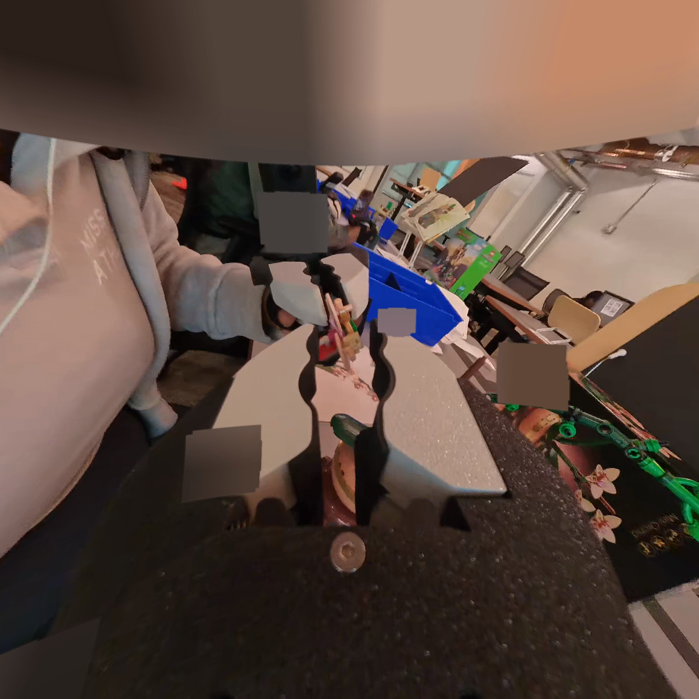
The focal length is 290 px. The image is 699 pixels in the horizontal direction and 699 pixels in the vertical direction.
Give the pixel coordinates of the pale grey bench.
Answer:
(328, 438)

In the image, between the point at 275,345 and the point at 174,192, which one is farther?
the point at 174,192

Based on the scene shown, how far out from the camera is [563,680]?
38 mm

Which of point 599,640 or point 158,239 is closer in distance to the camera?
point 599,640

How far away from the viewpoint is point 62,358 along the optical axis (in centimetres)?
18.4

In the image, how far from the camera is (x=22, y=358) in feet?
0.533

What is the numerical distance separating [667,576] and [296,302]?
0.415 m

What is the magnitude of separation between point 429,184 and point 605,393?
4.514m

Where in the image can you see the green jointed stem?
[605,435]

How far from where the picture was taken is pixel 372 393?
18.99 inches

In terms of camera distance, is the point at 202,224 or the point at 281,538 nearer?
the point at 281,538

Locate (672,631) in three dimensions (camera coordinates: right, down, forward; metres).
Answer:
(0.436, 0.380, 0.396)

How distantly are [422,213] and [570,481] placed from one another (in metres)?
1.167

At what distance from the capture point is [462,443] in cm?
7.2

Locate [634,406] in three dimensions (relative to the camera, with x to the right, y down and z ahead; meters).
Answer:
(0.405, 0.081, 0.417)

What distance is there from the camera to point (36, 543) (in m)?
0.218

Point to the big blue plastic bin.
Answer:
(412, 302)

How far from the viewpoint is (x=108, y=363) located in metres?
0.218

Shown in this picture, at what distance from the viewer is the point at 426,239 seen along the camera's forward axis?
45.59 inches

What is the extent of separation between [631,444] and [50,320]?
1.149 feet
